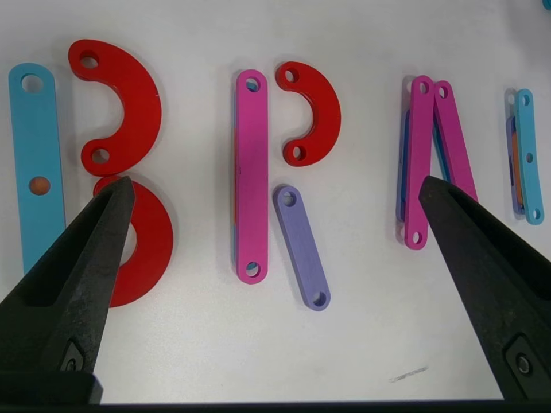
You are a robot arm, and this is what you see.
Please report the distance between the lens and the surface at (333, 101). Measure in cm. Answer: roughly 25.6 cm
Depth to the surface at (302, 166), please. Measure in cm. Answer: roughly 24.7 cm
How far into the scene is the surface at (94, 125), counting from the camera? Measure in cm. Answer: roughly 19.7 cm
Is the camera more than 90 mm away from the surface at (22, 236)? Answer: yes
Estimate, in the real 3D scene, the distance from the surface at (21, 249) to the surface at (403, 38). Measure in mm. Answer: roughly 297 mm
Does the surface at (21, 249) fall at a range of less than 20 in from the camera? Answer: yes
